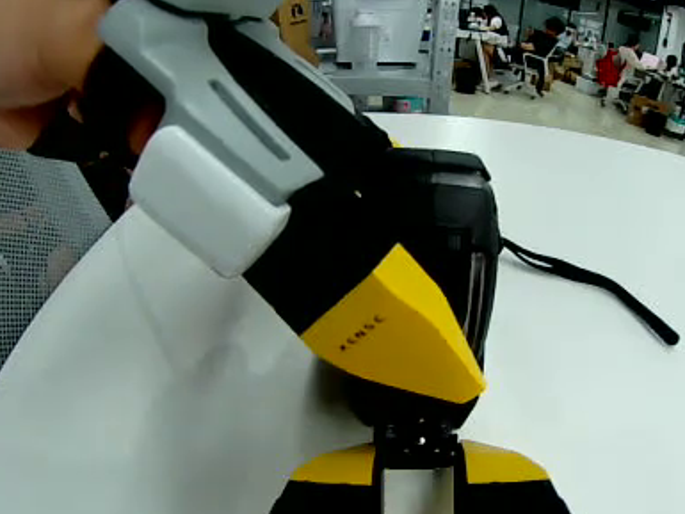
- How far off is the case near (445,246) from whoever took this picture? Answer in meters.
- 0.101m.
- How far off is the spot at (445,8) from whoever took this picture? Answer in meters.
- 0.745m.
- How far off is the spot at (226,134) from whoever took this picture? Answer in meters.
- 0.068m.
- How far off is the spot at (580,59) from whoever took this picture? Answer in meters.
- 4.122m.
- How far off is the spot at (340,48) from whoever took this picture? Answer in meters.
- 0.996m.
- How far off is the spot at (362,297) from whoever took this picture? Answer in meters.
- 0.075m.
